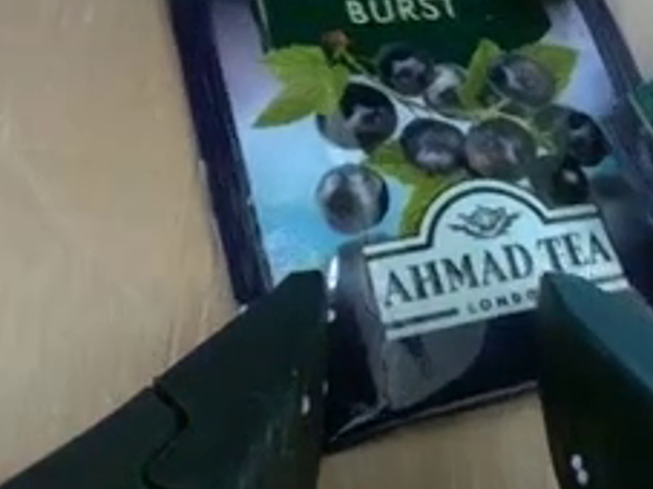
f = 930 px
[request] how far away is the surface at column 640, row 142 from the camera in this shot
(Unit: mm) Use a full sentence.
[reply] The estimated depth of the surface at column 640, row 142 from the camera is 129 mm.
[request] camera to the surface at column 314, row 56 longer than camera to the surface at column 611, row 312?
[reply] Yes.
[request] Tell me the distance from the camera to the surface at column 375, row 389. (Unit: mm) Use a full sentence.
[reply] The distance between the lens and the surface at column 375, row 389 is 110 mm.
[request] Could you estimate how far the surface at column 222, row 1 is from the camera? (Unit: mm) Use a full sentence.
[reply] Looking through the camera, the surface at column 222, row 1 is about 128 mm away.
[request] What's the as-the-crow-flies distance from the surface at column 542, row 185 to the surface at column 611, row 312? (Unit: mm) Use a full sentence.
[reply] In the real scene, the surface at column 542, row 185 and the surface at column 611, row 312 are separated by 33 mm, point to point.
[request] does the surface at column 297, row 87 exceed 200 mm in distance from the camera
[reply] No.
